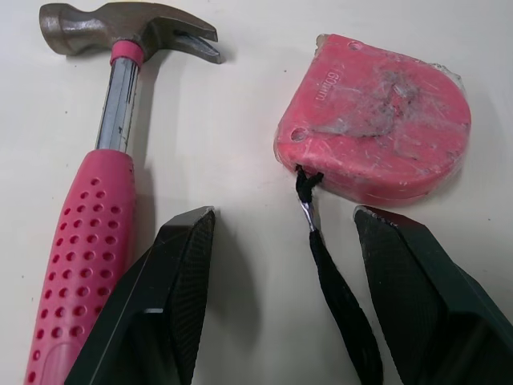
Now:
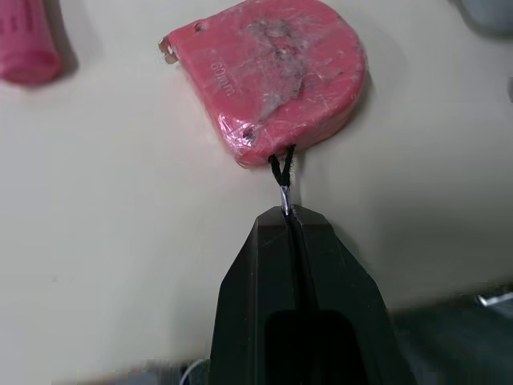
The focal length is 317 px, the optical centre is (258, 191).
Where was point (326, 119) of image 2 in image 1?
moved
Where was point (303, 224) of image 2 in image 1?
on the gripper
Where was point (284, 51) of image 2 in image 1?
moved
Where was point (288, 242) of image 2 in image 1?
on the gripper
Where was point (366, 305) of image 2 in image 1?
on the gripper
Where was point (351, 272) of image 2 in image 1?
on the gripper
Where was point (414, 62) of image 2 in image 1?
out of view
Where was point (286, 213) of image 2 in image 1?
on the gripper
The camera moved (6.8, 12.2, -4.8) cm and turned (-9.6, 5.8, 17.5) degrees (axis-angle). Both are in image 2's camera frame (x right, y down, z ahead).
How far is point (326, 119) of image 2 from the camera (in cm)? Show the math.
In image 1: it moved, so can't triangulate
Estimated depth ≈ 10.0 cm
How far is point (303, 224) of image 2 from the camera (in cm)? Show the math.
In image 1: it moves with the camera, so can't triangulate
Estimated depth ≈ 8.1 cm
